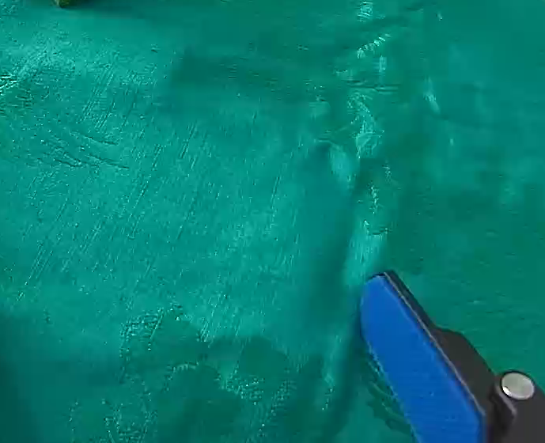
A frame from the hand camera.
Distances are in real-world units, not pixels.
Question: Work out how far pixel (348, 49) is from pixel (226, 338).
Answer: Somewhere around 11.1 centimeters.

Question: Tell me the distance between the camera and pixel (17, 400).
Answer: It's roughly 9.4 centimeters from the lens.

Question: hey which is further back, pixel (16, 65) or pixel (226, 338)
Answer: Pixel (16, 65) is more distant.

Question: From where this photo was taken, how far away is pixel (435, 305)?
Answer: 12.6 centimeters from the camera.

